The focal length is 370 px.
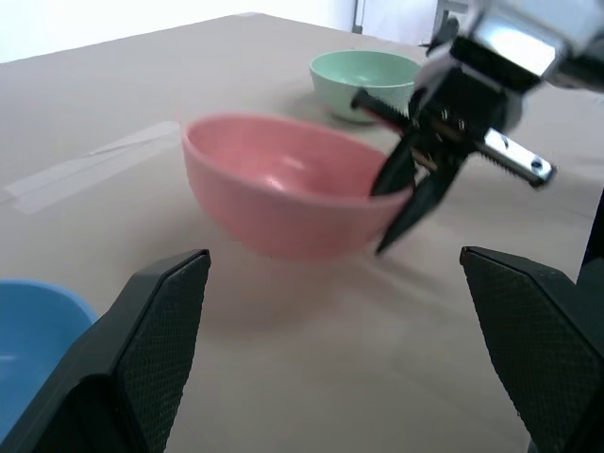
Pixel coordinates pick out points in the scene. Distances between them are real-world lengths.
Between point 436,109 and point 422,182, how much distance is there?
1.79 inches

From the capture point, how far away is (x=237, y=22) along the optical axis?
81.5cm

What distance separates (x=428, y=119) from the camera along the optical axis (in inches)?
7.68

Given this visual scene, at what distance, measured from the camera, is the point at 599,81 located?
217mm

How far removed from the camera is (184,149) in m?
0.21

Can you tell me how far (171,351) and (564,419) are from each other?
73 mm

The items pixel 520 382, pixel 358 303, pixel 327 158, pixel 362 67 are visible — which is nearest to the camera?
pixel 520 382

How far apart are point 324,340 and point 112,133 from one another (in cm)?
33.6

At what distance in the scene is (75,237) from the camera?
278 millimetres

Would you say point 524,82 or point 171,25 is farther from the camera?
point 171,25

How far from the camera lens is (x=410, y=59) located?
45.6 cm

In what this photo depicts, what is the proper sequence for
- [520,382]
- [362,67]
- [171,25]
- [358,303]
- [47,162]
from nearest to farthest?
[520,382]
[358,303]
[47,162]
[362,67]
[171,25]

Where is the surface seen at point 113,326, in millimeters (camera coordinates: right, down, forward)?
(-32, 17, 63)

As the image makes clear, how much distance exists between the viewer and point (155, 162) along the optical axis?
36.0cm

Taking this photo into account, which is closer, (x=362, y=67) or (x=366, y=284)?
(x=366, y=284)

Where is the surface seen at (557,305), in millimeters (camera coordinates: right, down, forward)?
(46, 14, 66)

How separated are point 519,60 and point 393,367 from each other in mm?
162

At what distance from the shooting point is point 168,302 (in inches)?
2.87

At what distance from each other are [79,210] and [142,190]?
0.05 m

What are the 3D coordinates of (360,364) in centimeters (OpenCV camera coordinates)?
(3.2, 7.6, 20.5)

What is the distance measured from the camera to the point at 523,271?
76 millimetres

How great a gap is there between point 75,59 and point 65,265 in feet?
1.65

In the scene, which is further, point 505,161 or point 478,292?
point 505,161
